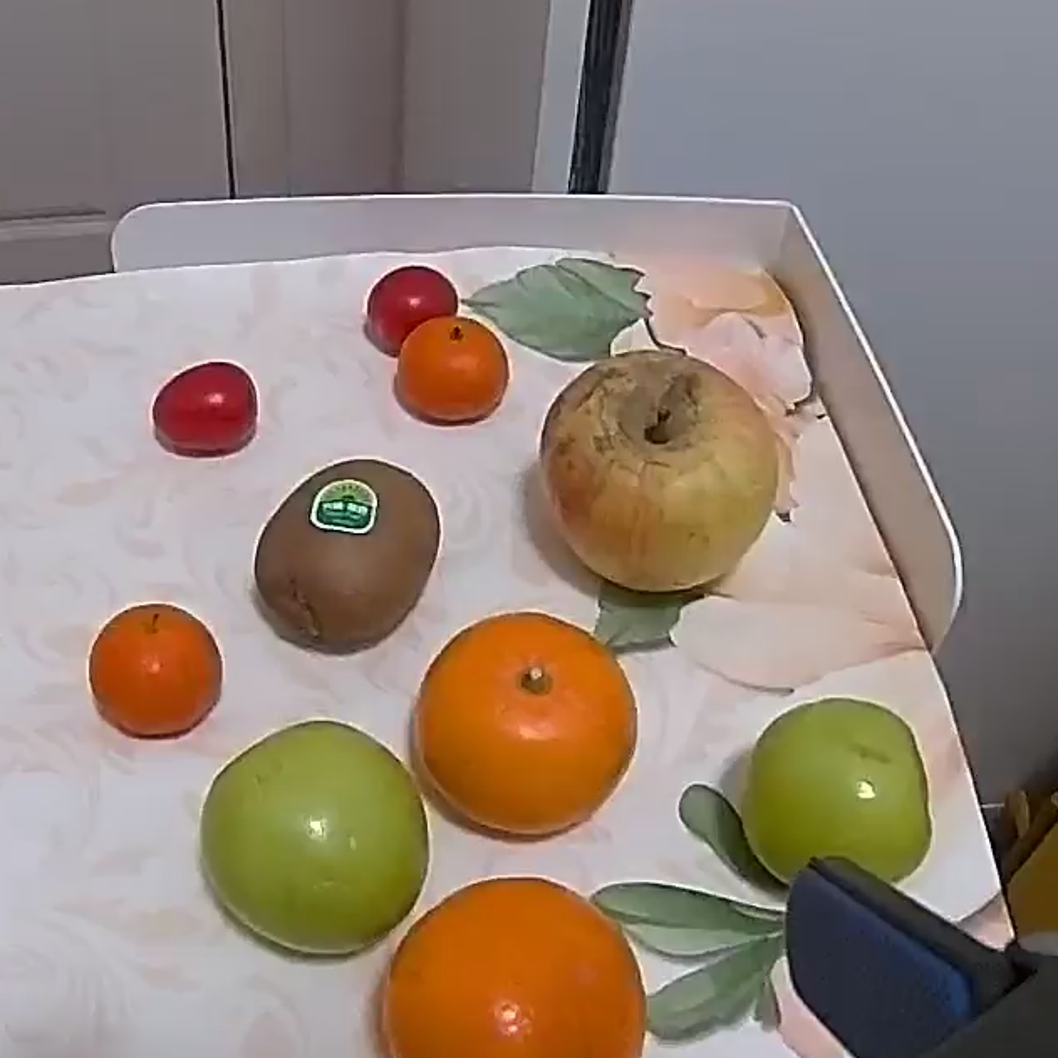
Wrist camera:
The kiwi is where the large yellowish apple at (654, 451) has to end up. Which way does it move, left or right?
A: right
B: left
B: left
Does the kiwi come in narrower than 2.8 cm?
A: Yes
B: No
B: No
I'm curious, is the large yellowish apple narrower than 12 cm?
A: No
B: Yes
B: Yes
